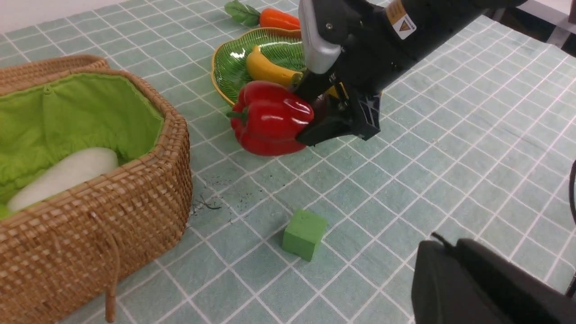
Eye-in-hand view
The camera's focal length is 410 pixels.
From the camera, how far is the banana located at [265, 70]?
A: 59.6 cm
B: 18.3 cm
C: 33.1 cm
A
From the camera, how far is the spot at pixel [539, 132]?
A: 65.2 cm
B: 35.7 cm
A
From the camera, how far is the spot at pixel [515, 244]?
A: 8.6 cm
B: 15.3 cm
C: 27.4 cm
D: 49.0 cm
D
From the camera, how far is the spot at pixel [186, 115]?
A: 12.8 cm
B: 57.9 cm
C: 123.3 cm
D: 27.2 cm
B
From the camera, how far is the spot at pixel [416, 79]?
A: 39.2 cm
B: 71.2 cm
B
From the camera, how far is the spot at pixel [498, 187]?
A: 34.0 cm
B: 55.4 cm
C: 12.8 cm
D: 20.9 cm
B
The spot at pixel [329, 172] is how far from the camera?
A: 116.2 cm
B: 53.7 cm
B
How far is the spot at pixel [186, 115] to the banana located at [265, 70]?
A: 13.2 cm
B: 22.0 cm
A
